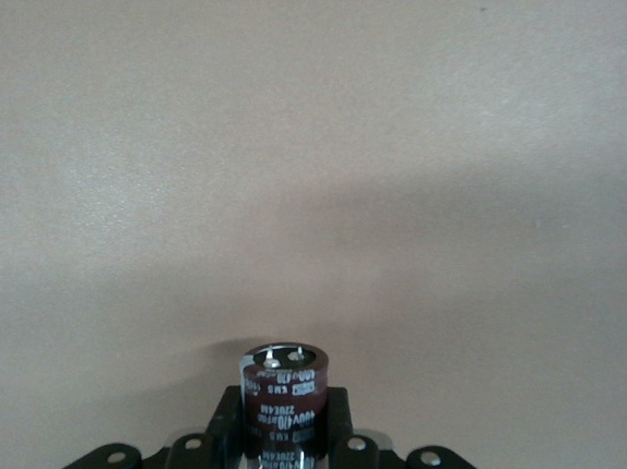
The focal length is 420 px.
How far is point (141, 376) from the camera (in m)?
0.189
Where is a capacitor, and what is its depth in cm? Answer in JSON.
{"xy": [284, 375], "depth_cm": 12.6}
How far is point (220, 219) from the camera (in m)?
0.178
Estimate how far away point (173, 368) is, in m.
0.188
